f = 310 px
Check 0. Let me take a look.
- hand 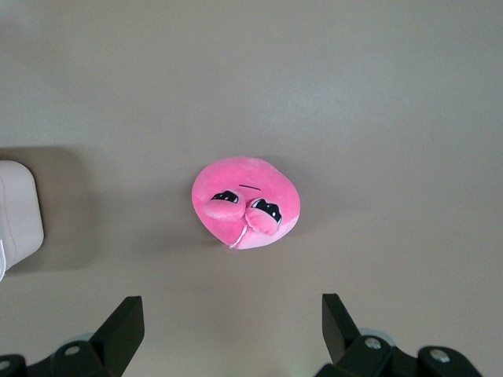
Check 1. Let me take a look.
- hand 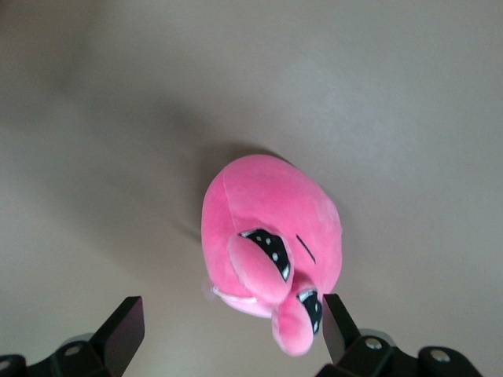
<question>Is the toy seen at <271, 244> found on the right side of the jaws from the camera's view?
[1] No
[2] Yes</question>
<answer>2</answer>
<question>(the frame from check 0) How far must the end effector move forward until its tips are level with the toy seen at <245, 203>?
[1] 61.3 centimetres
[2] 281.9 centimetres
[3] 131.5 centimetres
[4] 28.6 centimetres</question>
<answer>4</answer>
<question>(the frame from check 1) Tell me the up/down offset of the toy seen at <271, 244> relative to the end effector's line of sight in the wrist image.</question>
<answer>0.5 centimetres up.</answer>
